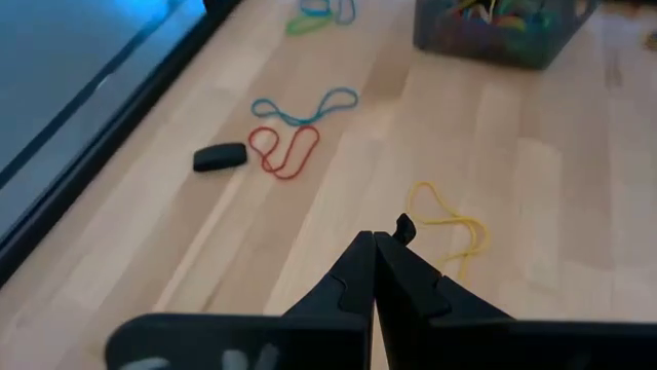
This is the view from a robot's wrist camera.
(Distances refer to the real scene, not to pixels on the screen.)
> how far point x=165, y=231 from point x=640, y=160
49.9cm
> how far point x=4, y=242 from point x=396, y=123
41.2cm
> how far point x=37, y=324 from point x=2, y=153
176.5cm
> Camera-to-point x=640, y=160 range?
35.1cm
